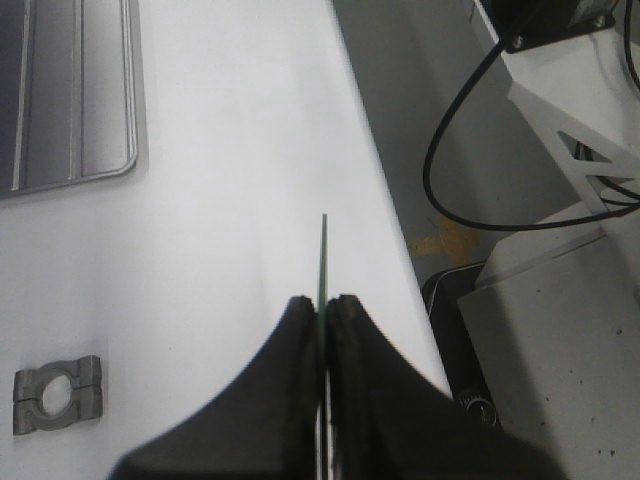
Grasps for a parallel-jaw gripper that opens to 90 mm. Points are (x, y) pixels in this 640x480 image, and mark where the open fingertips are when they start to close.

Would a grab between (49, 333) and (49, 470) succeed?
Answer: Yes

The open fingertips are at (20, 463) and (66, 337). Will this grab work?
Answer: Yes

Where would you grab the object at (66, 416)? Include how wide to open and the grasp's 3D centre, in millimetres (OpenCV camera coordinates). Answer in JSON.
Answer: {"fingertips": [[60, 449], [62, 346]], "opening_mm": 64, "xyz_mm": [-166, 113, 316]}

